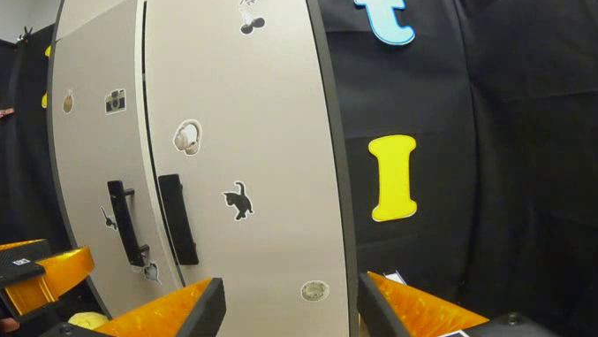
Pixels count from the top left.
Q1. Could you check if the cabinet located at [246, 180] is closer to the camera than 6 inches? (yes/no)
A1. no

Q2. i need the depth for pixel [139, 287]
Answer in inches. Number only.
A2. 14.8

